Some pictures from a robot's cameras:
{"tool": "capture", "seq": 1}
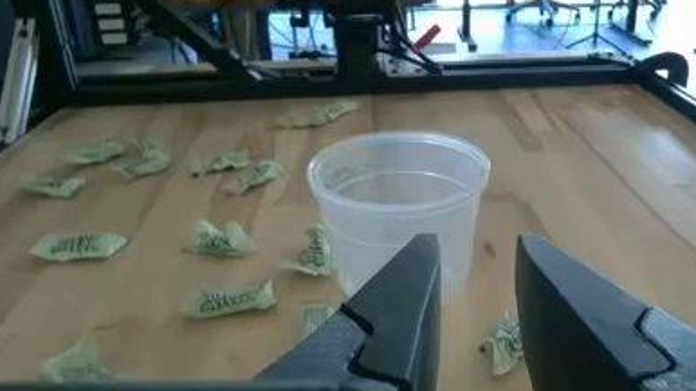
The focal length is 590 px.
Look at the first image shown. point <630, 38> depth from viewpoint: 389.1 centimeters
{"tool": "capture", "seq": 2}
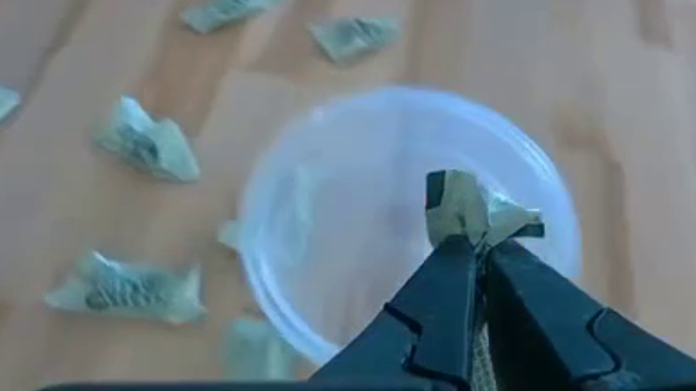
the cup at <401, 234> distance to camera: 26.4 centimeters
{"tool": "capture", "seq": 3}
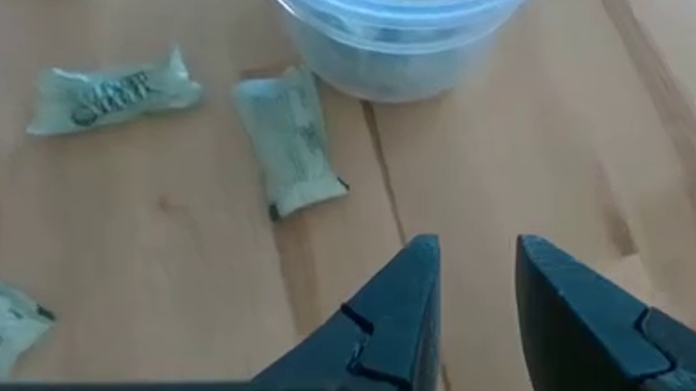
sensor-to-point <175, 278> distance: 21.3 centimeters
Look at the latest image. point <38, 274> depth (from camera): 21.4 centimeters
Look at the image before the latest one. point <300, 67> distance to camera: 32.9 centimeters
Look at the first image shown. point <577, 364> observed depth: 7.0 centimeters
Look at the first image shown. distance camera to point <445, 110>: 67.4 centimeters
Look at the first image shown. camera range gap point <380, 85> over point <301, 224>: 27.1 centimeters
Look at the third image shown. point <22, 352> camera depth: 20.6 centimeters
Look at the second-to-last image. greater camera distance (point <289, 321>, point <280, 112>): Point <280, 112>
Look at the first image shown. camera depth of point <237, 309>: 36.7 centimeters
